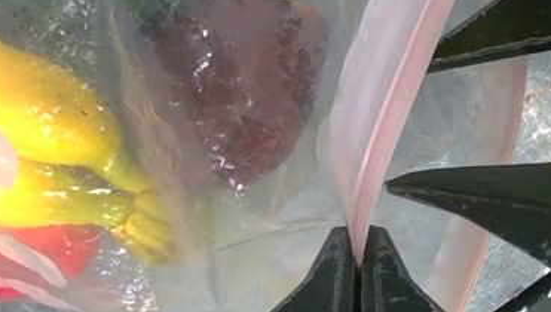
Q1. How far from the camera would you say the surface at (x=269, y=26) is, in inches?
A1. Around 11.6 inches.

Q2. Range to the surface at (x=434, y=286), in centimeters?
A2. Around 31.9 centimeters.

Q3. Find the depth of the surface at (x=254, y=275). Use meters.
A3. Around 0.316 meters.

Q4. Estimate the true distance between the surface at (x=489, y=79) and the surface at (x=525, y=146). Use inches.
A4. Around 1.5 inches.

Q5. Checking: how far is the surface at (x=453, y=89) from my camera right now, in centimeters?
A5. Around 30.2 centimeters.

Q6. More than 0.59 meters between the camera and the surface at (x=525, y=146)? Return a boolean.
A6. False

